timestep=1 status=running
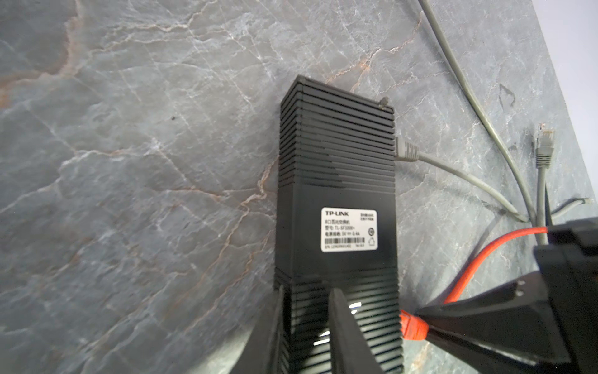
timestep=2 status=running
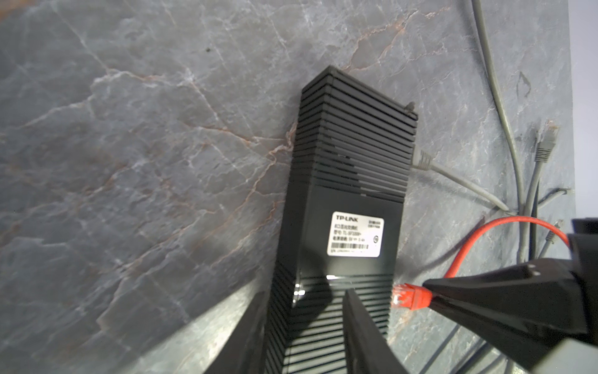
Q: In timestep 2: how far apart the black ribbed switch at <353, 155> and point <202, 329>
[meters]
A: 0.105 metres.
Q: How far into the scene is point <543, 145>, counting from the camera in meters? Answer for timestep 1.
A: 0.248 metres.
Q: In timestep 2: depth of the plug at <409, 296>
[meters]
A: 0.139 metres.
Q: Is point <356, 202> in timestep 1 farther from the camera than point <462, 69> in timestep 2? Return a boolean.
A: False
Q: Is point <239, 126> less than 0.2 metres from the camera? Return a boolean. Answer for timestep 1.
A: True
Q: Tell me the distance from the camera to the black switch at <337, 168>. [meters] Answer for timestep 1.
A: 0.107 metres.
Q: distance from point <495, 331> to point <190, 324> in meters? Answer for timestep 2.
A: 0.163 metres.
